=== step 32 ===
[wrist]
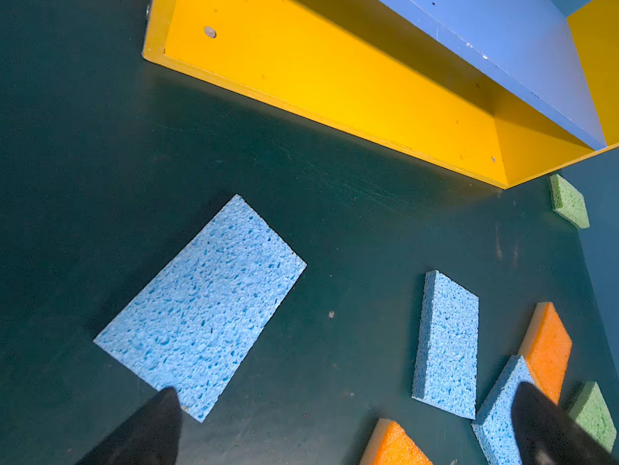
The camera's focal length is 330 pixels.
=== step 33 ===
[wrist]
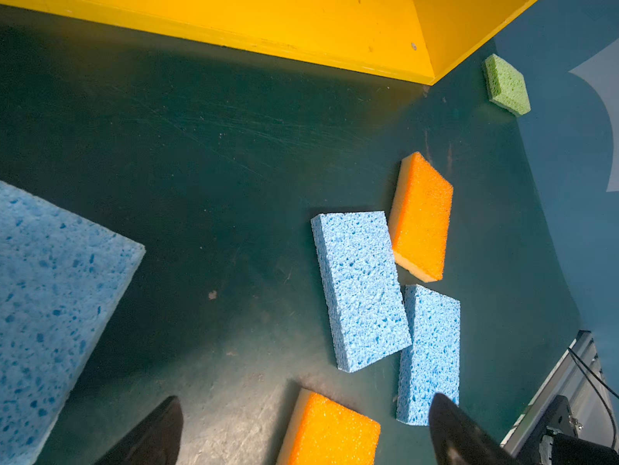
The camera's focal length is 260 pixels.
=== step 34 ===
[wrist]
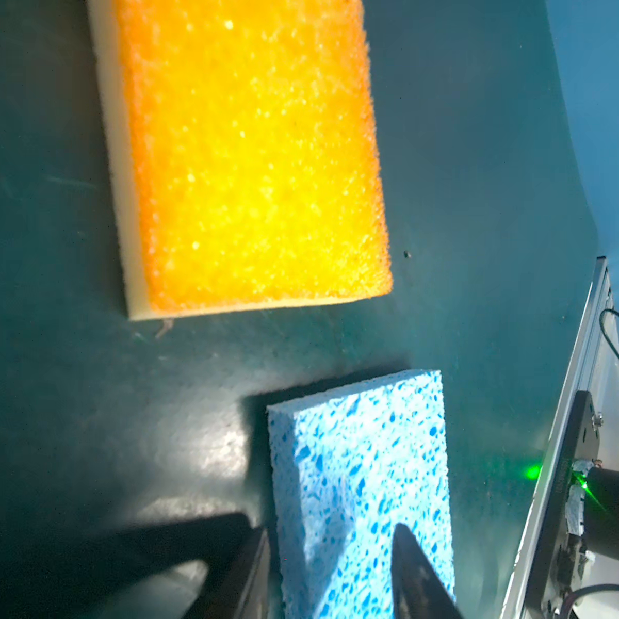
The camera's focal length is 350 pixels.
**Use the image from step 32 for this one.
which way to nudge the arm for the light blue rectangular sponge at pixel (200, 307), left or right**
left

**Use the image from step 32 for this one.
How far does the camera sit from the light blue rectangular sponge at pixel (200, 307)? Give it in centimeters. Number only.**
21.0

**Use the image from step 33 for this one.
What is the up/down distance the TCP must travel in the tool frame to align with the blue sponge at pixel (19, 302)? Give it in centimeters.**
up: 1.7

